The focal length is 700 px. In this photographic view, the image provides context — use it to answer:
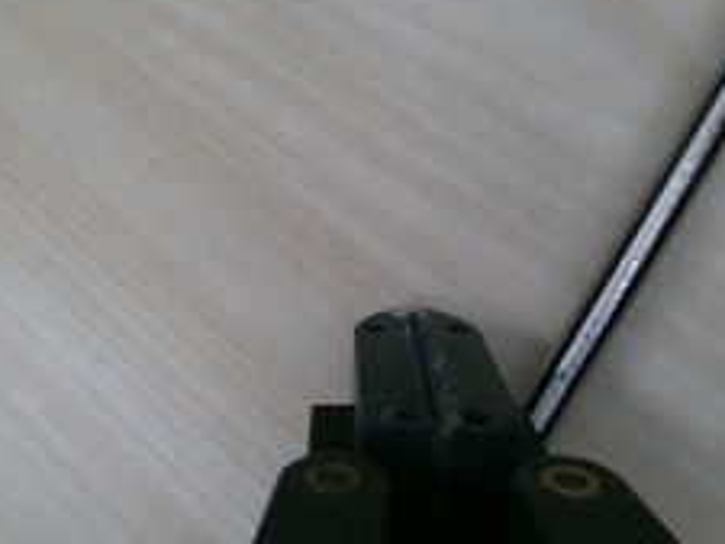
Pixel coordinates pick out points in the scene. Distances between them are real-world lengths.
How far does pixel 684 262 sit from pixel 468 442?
2.32 inches

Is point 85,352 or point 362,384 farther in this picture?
point 85,352

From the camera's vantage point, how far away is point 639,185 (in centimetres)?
11.4

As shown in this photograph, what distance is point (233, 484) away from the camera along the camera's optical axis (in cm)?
11.2

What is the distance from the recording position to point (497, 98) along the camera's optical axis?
11.9 centimetres

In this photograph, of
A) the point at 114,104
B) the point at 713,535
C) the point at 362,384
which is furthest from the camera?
the point at 114,104

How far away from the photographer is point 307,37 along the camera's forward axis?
12.6cm

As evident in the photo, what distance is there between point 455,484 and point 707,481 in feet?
0.176

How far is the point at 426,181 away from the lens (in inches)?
4.65

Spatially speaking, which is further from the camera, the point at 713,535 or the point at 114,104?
the point at 114,104

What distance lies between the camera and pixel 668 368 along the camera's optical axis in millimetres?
108

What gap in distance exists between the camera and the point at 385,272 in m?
0.116

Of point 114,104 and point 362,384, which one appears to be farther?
point 114,104

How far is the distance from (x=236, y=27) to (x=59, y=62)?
1.35 inches

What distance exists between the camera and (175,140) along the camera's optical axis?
125mm

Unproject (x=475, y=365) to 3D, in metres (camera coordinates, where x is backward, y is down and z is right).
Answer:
(-0.083, 0.011, 0.013)

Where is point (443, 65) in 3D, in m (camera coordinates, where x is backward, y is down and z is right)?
(-0.122, -0.035, 0.014)

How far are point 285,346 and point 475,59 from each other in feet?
0.190

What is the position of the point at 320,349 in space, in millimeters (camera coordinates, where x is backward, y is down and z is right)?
(-115, 13, -7)

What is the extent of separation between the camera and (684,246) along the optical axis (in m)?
0.111

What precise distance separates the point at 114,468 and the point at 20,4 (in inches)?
3.51

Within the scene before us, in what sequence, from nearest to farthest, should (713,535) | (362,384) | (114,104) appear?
(362,384)
(713,535)
(114,104)

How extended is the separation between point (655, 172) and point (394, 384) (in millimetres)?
62
